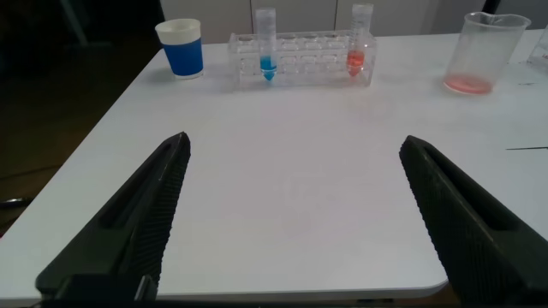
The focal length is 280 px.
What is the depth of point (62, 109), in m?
1.993
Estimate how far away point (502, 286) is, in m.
0.064
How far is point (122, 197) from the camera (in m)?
0.079
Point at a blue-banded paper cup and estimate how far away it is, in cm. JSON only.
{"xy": [177, 31], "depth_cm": 45.8}
